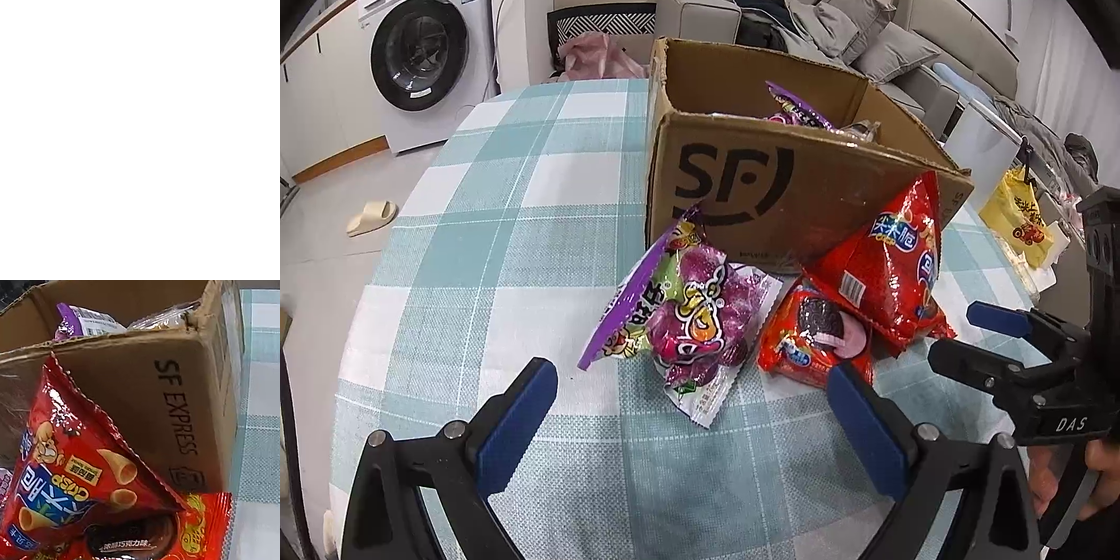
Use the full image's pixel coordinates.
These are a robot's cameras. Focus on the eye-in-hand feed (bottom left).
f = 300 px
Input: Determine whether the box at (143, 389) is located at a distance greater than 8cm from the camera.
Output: yes
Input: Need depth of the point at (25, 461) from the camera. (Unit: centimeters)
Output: 13.5
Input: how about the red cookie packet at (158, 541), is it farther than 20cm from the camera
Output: no
